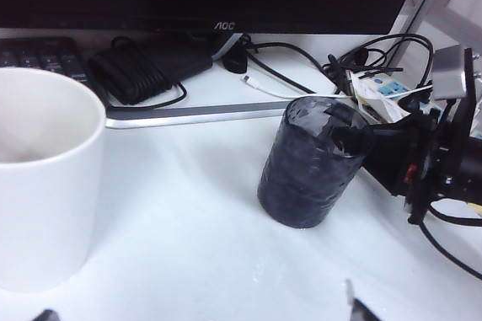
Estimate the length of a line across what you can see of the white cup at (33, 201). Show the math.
Actual size ≈ 14.0 cm
Edge pixels: (33, 70), (33, 291)
Size in the image = 291 - 70 = 221 px
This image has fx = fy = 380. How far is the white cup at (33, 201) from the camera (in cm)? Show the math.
Distance = focal length · actual size / size in the image = 380 · 14.0 / 221 = 24.1 cm
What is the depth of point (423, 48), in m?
0.734
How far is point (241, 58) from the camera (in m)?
0.540
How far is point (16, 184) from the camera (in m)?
0.178
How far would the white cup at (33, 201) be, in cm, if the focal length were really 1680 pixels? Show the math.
Distance = focal length · actual size / size in the image = 1680 · 14.0 / 221 = 106.4 cm
